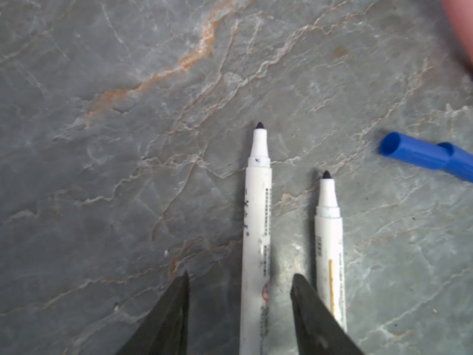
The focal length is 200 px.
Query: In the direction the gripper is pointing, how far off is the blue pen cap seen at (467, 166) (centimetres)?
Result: ~4.4 centimetres
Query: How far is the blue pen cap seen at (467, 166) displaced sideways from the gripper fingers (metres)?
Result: Right: 0.137 metres
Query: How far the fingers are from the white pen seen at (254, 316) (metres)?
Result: ~0.016 metres
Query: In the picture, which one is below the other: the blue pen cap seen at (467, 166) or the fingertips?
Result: The fingertips
